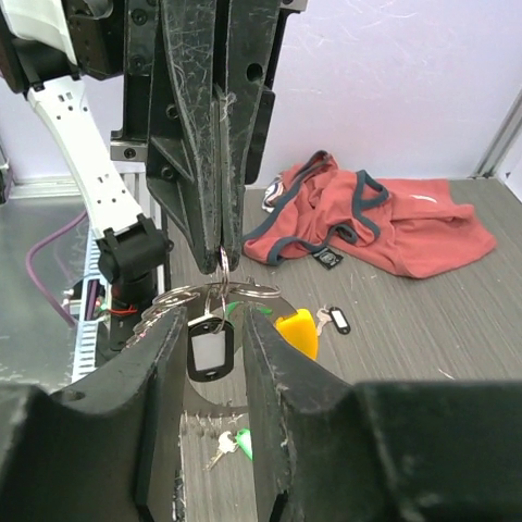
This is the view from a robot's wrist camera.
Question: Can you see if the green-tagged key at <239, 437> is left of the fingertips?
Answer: no

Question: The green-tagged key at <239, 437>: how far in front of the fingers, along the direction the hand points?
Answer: approximately 9.0 cm

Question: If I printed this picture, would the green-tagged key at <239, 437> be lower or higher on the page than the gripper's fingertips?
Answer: lower

